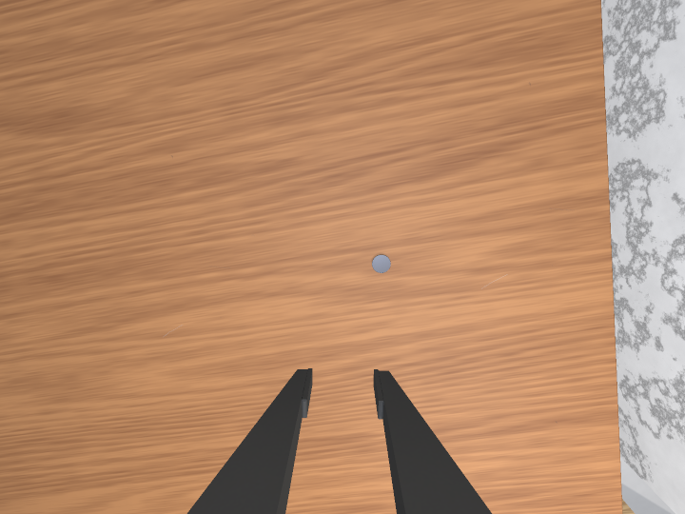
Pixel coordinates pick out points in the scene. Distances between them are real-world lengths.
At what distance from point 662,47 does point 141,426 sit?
3.196ft

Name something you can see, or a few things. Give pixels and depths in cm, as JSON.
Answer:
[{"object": "coin", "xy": [381, 264], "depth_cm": 39.1}]

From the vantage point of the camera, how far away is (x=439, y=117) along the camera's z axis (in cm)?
36.0

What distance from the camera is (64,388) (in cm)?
44.8

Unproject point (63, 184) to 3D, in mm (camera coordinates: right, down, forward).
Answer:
(-324, -84, 397)

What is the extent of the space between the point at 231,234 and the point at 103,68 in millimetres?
223

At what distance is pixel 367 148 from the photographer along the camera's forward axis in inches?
14.57

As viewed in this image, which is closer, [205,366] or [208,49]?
[208,49]

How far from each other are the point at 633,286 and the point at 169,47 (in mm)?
903

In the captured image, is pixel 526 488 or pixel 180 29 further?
pixel 526 488

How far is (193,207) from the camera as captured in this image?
1.290 ft

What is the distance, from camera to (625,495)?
1.398 m

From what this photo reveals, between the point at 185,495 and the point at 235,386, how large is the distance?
0.183 m

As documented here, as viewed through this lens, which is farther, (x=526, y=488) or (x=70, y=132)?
(x=526, y=488)

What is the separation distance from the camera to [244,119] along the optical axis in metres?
0.372

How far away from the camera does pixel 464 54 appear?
348 millimetres

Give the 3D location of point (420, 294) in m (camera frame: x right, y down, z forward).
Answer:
(0.091, 0.044, 0.397)

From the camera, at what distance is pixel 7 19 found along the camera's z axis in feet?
1.205
